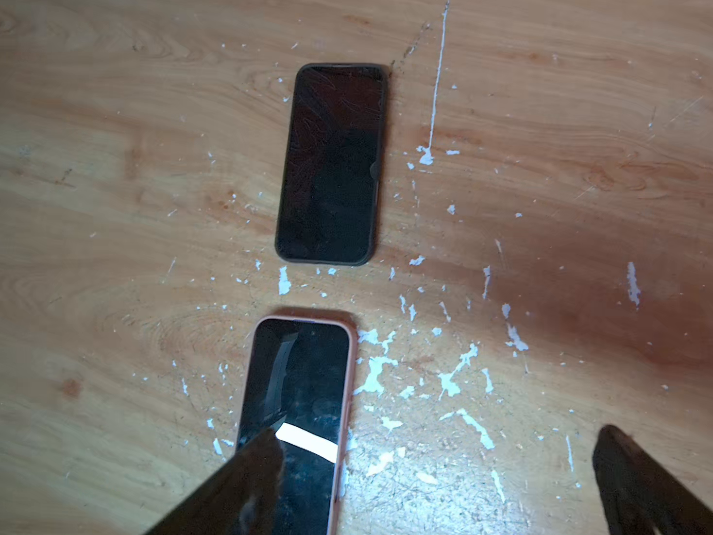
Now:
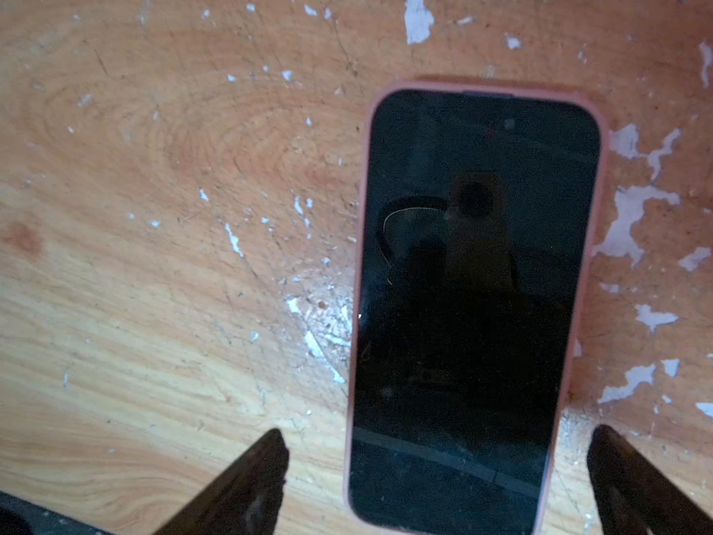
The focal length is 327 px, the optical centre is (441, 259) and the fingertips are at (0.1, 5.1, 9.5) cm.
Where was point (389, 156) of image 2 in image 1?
[261, 348]
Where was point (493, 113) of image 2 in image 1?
[306, 329]
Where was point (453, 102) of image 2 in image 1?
[290, 324]
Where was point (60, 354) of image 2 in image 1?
[69, 459]
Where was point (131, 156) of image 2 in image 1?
[142, 343]
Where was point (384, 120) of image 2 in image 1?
[261, 331]
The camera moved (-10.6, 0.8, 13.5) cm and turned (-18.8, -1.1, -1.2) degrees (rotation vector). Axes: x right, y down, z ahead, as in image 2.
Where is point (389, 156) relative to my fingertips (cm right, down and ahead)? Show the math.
Same point in image 1: (261, 348)
Lens distortion: small
Without the rotation = (261, 348) rotated by (18.8, 1.1, 1.2) degrees = (274, 235)
Parallax in x = 274 - 389 = -115 px
Pixels from centre = 274 - 441 = -167 px
Depth = (focal length * move right - pixels from centre * move ahead) / parallax = (327 * (-10.6) - (-167) * 13.5) / (-115) = (-3466.2 - (-2254.5)) / (-115) = -1211.7 / (-115) = 10.5 cm
Right of the camera: about -1.7 cm
Down from the camera: about -3.1 cm
From the fingertips = (right, down, depth) - fingertips = (-1.7, -3.1, 10.5) - (0.1, 5.1, 9.5) = (-1.8, -8.2, 1.0) cm
Between the fingers? no
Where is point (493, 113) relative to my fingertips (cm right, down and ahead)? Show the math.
Same point in image 1: (306, 329)
Lens distortion: small
Without the rotation = (306, 329) rotated by (18.8, 1.1, 1.2) degrees = (315, 218)
Parallax in x = 315 - 493 = -178 px
Pixels from centre = 315 - 441 = -126 px
Depth = (focal length * move right - pixels from centre * move ahead) / parallax = (327 * (-10.6) - (-126) * 13.5) / (-178) = (-3466.2 - (-1701)) / (-178) = -1765.2 / (-178) = 9.9 cm
Right of the camera: about 1.6 cm
Down from the camera: about -4.1 cm
From the fingertips = (right, down, depth) - fingertips = (1.6, -4.1, 9.9) - (0.1, 5.1, 9.5) = (1.5, -9.2, 0.4) cm
Between the fingers? no
